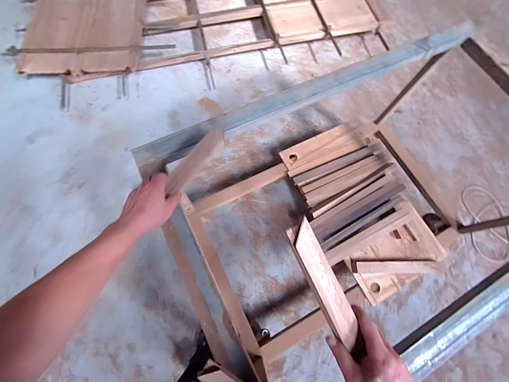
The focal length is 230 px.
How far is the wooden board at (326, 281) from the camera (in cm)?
34.4
